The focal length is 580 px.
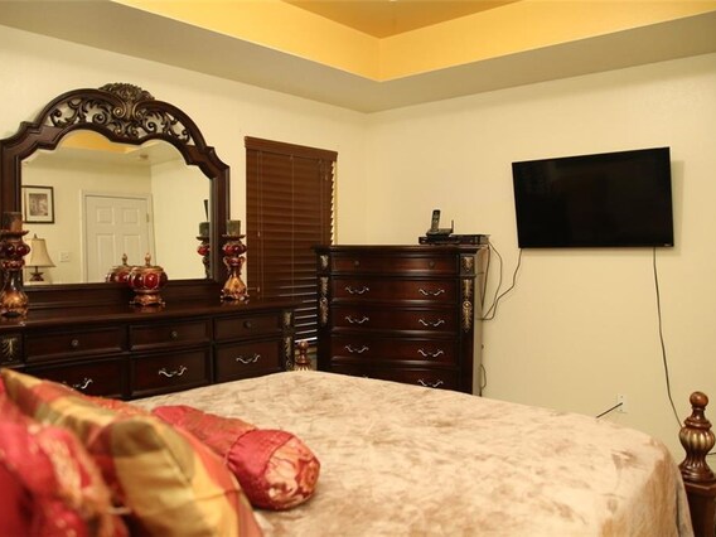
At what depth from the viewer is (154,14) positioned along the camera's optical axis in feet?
9.16

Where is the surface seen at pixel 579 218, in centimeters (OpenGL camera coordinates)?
(145, 33, -380)

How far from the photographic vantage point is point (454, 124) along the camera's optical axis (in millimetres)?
4401

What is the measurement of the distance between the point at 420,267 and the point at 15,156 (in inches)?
94.9

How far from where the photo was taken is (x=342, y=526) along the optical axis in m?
1.17

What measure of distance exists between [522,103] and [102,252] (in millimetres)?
2930

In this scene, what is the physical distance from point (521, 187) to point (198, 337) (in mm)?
2378

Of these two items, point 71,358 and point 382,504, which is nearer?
point 382,504

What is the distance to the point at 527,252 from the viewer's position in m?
4.09

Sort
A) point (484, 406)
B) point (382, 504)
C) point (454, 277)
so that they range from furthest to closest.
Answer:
point (454, 277) > point (484, 406) > point (382, 504)

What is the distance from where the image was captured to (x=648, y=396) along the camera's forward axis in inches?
144

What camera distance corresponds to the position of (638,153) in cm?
354

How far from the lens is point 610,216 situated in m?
3.67

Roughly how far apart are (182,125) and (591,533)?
3198mm

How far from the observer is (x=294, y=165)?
429 cm

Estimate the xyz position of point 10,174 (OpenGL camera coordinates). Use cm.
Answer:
(-174, 47, -288)

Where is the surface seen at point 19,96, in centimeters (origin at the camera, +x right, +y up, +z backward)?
(-175, 89, -296)

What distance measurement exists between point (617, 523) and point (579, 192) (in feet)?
9.28

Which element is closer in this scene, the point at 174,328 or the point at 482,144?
the point at 174,328

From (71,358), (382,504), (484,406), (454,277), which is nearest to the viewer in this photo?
(382,504)

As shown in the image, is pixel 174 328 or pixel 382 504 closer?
pixel 382 504

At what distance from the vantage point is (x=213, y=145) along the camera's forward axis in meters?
3.79

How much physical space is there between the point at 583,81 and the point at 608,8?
2.48 ft
